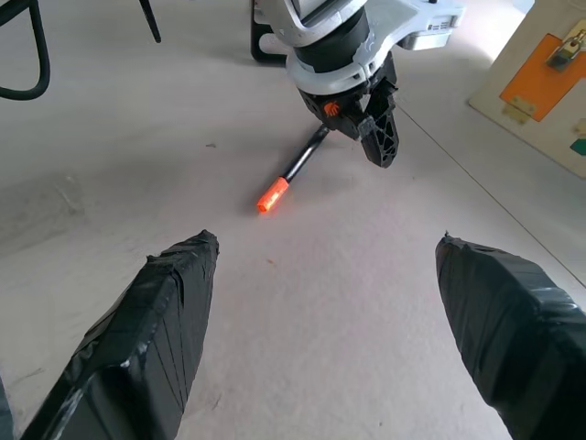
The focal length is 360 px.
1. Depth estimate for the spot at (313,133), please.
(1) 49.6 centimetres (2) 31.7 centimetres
2
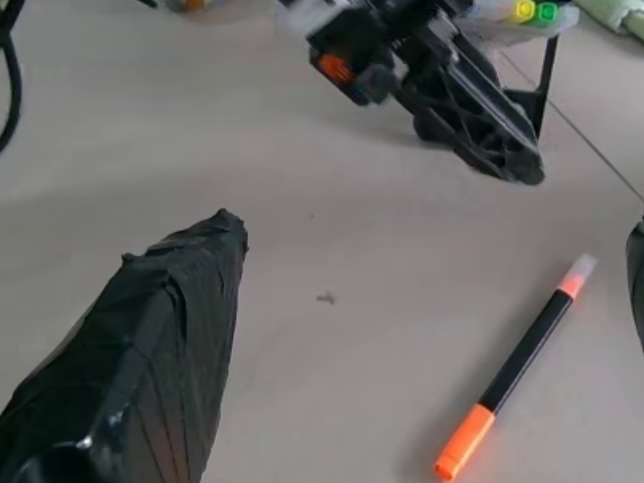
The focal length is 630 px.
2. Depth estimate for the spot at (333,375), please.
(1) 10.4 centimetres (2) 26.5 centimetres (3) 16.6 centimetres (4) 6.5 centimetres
2
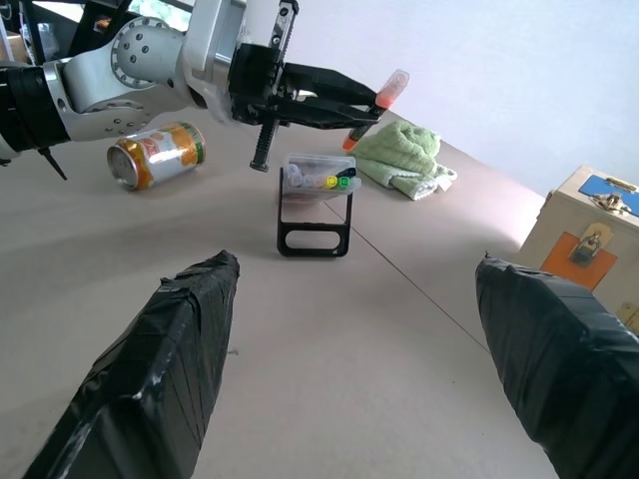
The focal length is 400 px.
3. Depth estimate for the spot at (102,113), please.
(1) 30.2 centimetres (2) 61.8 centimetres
1
